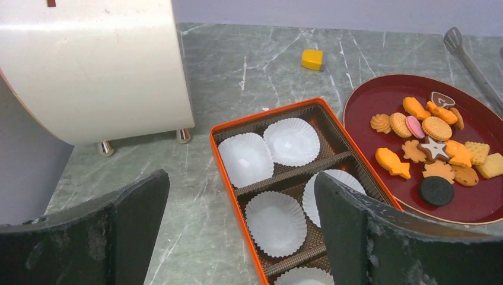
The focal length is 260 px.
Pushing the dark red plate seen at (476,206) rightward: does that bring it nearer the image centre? No
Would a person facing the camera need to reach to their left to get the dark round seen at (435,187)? Yes
